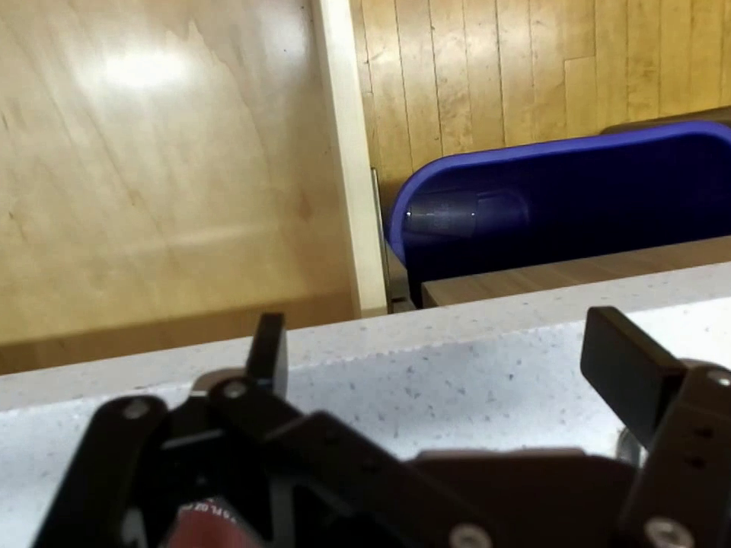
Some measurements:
Judging by eye, the point at (x=320, y=427) is 94 millimetres from the camera.
The point at (x=722, y=105) has a depth from the camera of 1076 millimetres.
Judging by eye, the point at (x=224, y=207) is 330 millimetres from the camera.
In camera coordinates, the point at (x=521, y=36) has a depth of 997 millimetres.
The depth of the point at (x=170, y=432) is 105 millimetres.
Between the point at (x=414, y=58) and the point at (x=313, y=253), the one closer to the camera is the point at (x=313, y=253).
